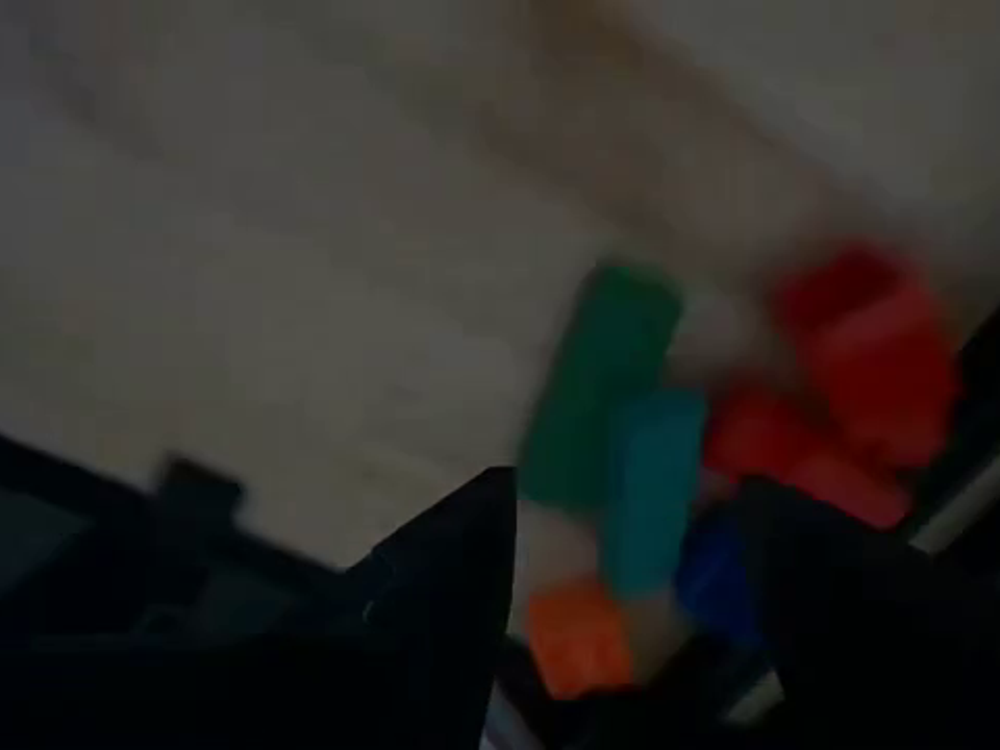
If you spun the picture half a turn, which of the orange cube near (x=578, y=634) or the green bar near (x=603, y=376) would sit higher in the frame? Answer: The orange cube
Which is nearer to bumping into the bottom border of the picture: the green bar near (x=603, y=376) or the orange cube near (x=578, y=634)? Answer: The orange cube
